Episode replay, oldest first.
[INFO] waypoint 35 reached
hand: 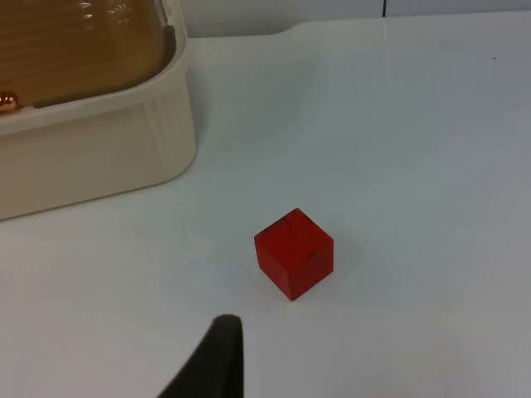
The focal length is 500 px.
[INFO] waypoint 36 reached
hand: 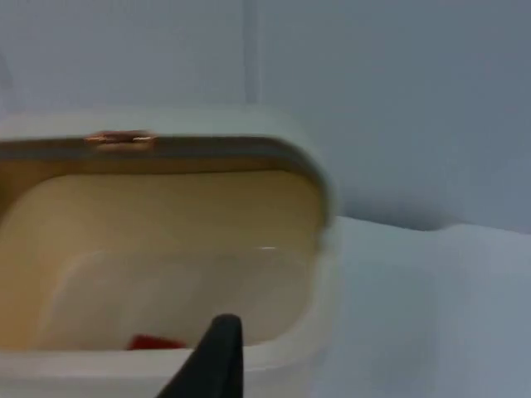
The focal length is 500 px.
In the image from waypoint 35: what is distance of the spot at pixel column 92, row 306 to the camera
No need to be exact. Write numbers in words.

forty-five centimetres

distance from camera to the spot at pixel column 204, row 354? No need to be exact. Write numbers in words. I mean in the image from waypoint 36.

nine centimetres

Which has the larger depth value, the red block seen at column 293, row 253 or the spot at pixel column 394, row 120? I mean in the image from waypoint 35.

the spot at pixel column 394, row 120

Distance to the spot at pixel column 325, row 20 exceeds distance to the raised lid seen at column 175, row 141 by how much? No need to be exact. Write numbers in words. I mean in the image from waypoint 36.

eleven centimetres

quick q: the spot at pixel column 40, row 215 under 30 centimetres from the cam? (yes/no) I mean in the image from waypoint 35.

no

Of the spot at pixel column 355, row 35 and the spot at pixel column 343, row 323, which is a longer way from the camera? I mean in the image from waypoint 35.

the spot at pixel column 355, row 35

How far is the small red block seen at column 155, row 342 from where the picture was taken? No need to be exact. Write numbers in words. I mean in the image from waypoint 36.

fifty-four centimetres

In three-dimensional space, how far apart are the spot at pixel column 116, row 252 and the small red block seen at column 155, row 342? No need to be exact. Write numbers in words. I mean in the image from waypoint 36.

fourteen centimetres

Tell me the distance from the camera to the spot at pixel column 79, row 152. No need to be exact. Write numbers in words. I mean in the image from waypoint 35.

forty-seven centimetres

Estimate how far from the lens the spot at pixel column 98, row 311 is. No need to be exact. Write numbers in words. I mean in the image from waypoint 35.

forty-five centimetres

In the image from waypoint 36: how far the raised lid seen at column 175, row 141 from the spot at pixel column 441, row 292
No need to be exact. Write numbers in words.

thirty-five centimetres

